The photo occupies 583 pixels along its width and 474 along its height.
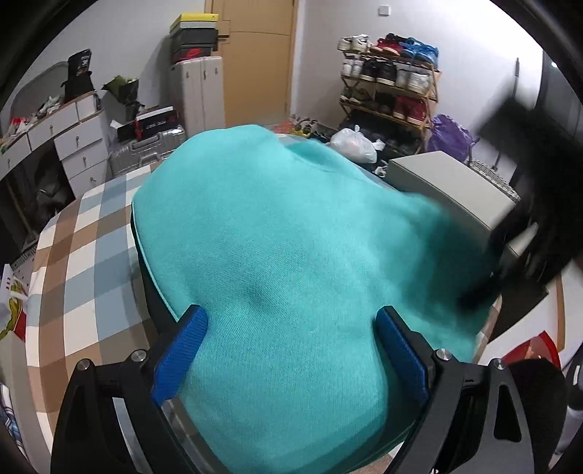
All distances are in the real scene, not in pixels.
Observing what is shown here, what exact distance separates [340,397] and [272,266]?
0.246ft

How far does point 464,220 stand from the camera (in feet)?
1.114

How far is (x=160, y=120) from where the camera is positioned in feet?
2.792

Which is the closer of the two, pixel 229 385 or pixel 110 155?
pixel 229 385

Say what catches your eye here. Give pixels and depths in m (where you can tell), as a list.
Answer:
- wooden door (254, 61): 1.358 m
- checkered bed cover (80, 255)
- grey block (448, 182)
- shoe rack (390, 87): 0.987 m
- white plastic bag (353, 144): 1.157 m
- large teal sweater (273, 226)

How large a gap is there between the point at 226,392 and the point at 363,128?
159.7cm

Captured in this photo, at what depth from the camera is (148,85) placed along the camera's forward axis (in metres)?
1.005

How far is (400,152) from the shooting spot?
1209mm

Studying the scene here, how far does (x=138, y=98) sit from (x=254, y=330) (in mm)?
1772

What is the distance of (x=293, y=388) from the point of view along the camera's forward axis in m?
0.086

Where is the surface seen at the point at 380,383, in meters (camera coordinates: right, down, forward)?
(0.040, 0.060, 0.085)

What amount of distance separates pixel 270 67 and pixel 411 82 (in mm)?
1216

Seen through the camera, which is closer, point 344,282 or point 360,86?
point 344,282

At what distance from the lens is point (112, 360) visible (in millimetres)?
147

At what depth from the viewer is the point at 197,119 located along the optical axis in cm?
110.6

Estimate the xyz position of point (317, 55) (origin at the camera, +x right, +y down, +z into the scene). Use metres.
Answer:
(0.203, -1.634, 1.379)

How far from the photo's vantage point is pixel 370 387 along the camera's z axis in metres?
0.084

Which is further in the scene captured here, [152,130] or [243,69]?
[243,69]
